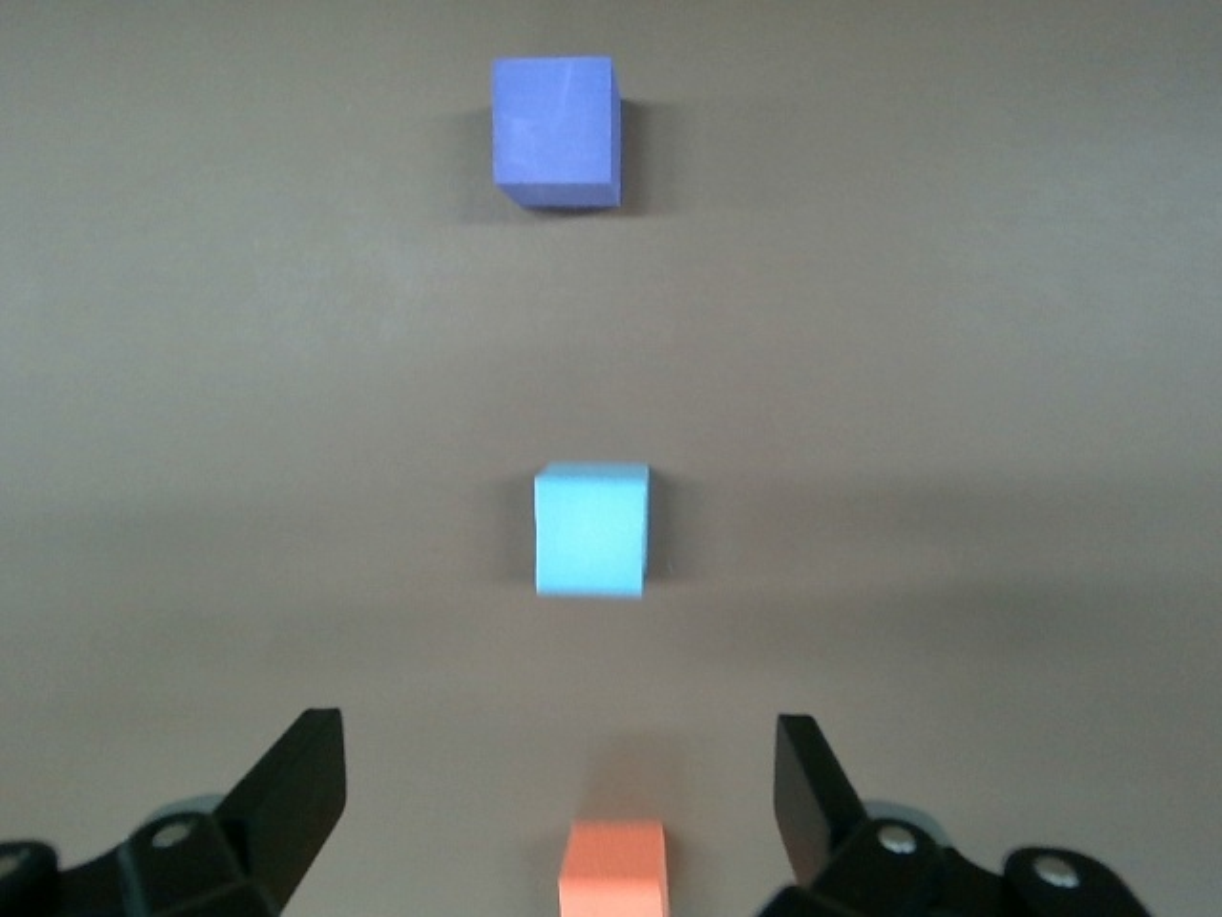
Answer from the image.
Depth estimate for the blue block near (554,104), please. Report lengths in inches. Round it. Just the number. -> 14
Report the point-to-point distance between the blue block near (554,104) and the orange block near (613,874). Report lengths in inches. Round it. Just the number. -> 17
Work out how far the orange block near (613,874) is from the camera's viewpoint. Report lengths in inches. Round it. Just the number. -> 17
Quick one: is the blue block near (554,104) under 3.6 in wide? (yes/no) -> yes
